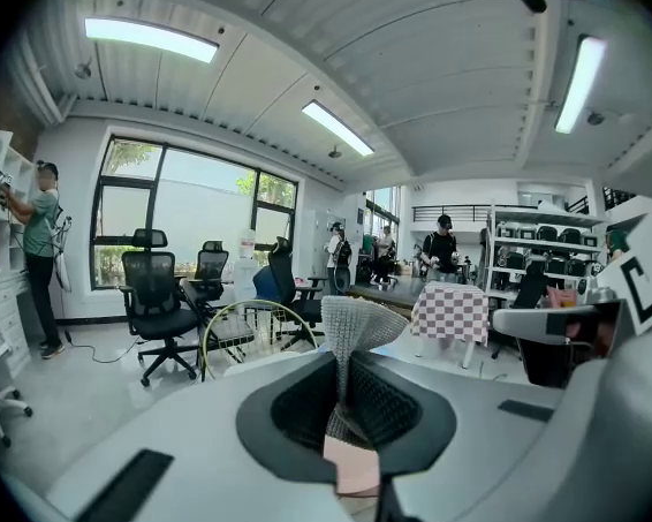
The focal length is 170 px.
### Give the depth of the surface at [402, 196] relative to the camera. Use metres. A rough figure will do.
Approximately 5.91 m.

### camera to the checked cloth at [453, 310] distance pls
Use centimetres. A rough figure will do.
Approximately 135 cm.

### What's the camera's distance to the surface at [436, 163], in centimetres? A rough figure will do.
Approximately 260 cm.

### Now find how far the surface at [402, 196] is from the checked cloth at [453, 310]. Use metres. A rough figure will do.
Approximately 5.64 m.

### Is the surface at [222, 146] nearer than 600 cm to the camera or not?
Yes.

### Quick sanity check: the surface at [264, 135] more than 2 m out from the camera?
Yes.

